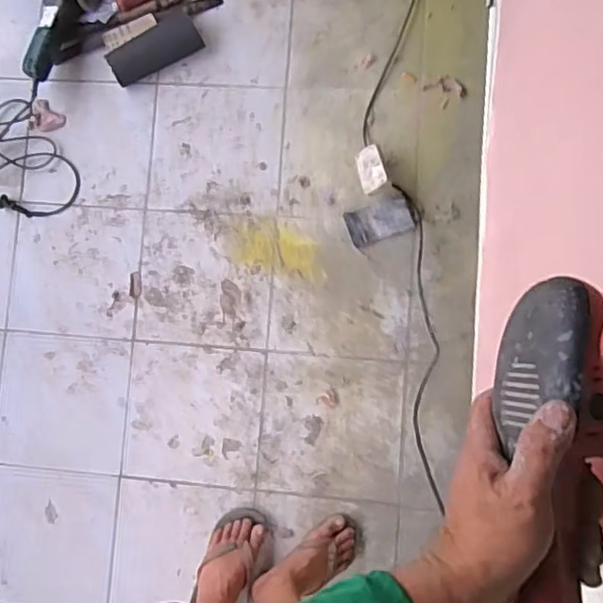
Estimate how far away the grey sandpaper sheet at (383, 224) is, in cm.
133.6
